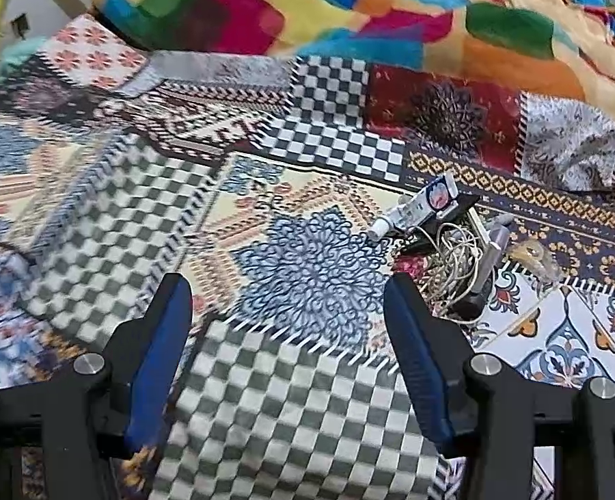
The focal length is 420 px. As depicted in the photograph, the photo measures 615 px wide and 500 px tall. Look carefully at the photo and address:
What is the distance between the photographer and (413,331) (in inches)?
3.78

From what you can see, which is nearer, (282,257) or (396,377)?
(396,377)

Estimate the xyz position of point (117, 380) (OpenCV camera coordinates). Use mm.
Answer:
(-38, 28, 77)

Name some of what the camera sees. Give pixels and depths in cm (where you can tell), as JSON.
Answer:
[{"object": "white tube", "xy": [415, 210], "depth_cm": 36.7}, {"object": "patchwork bedspread", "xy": [124, 229], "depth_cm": 34.9}, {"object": "clear wrapper", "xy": [534, 253]}]

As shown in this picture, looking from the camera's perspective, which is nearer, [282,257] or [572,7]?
[282,257]

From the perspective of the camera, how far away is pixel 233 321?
313 millimetres

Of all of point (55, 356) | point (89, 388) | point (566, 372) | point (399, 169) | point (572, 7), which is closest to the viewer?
point (89, 388)

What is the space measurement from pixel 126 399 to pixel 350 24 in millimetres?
600

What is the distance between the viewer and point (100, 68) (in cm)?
54.8

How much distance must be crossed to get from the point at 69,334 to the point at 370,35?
48.5 centimetres

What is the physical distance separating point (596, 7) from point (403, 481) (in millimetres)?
1261

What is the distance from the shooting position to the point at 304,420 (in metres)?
0.274

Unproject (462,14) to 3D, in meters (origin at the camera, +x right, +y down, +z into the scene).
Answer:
(0.217, -0.309, 0.475)

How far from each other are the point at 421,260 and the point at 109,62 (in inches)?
21.57

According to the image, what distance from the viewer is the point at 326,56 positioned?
0.500m

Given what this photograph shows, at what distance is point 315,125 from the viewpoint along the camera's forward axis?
0.439 metres

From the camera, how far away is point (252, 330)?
12.20 inches

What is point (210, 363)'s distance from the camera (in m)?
0.292
